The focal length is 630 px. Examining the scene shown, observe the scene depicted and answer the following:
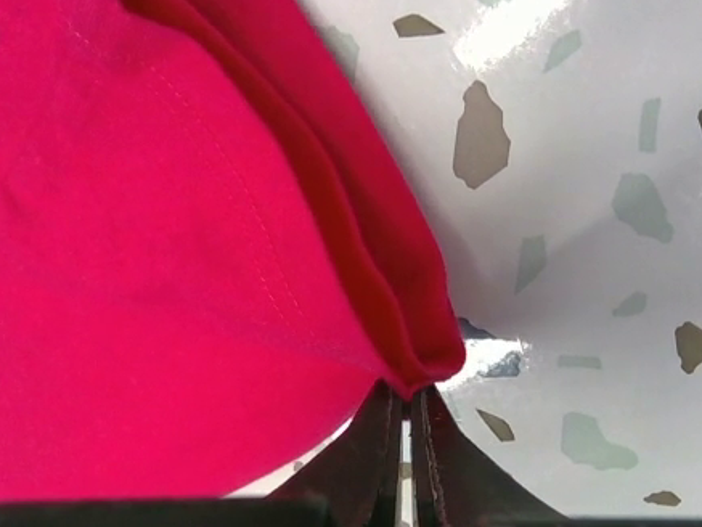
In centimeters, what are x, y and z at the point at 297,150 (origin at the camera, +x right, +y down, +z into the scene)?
(-1.2, -2.6, 15.1)

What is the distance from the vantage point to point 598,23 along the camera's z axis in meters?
0.12

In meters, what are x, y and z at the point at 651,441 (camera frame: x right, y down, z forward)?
(0.076, 0.045, 0.150)

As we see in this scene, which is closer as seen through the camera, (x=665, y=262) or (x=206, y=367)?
(x=665, y=262)

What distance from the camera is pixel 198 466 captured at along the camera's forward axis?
210mm

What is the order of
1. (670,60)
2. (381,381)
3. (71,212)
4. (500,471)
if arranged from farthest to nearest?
(71,212) > (381,381) > (670,60) > (500,471)

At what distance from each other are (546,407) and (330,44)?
103 mm

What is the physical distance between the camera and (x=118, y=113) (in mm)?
170

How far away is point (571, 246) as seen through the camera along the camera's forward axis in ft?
0.46

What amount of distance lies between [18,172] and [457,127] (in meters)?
0.13

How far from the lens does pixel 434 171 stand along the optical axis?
0.485 ft

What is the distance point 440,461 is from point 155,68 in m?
0.12

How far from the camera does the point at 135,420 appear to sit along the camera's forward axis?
213 mm

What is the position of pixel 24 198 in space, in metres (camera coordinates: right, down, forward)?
(-0.093, -0.018, 0.193)

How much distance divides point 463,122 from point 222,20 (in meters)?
0.06

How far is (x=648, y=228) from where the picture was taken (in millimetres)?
133

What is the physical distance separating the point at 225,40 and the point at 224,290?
0.06m

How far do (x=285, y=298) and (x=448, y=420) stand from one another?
69mm

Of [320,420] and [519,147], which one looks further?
[320,420]

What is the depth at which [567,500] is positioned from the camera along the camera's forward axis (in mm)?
165

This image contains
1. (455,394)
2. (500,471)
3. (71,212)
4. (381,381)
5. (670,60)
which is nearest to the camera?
(500,471)

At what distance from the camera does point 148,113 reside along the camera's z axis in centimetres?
16.7
